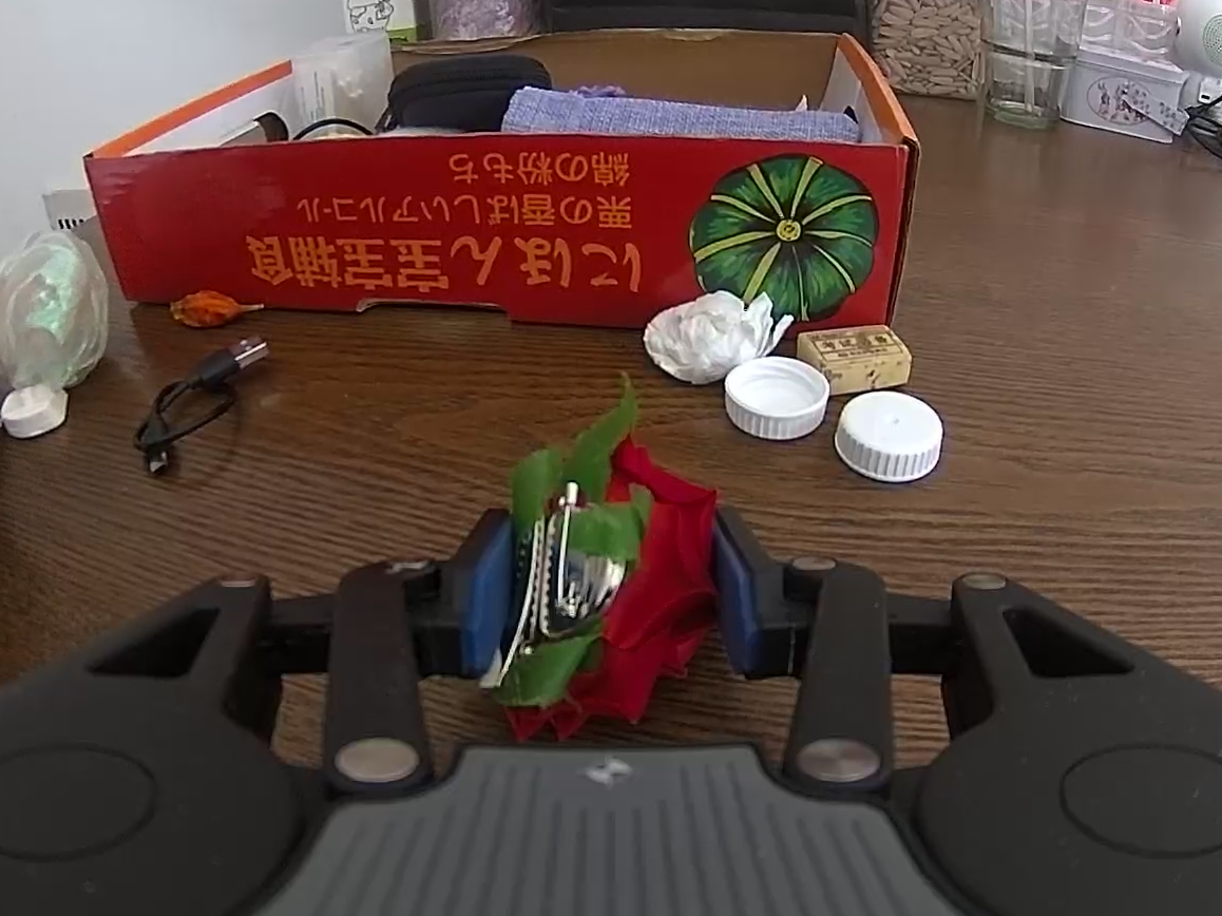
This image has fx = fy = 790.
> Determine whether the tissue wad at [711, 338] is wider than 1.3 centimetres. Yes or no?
yes
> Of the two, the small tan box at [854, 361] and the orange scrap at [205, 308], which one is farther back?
The orange scrap is further away.
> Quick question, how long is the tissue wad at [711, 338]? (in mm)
Approximately 40 millimetres.
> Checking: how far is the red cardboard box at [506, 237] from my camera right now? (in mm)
Roughly 261 millimetres from the viewpoint.
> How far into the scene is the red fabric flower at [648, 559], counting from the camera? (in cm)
It's roughly 12 centimetres from the lens.
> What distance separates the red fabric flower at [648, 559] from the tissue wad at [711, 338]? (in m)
About 0.12 metres apart.
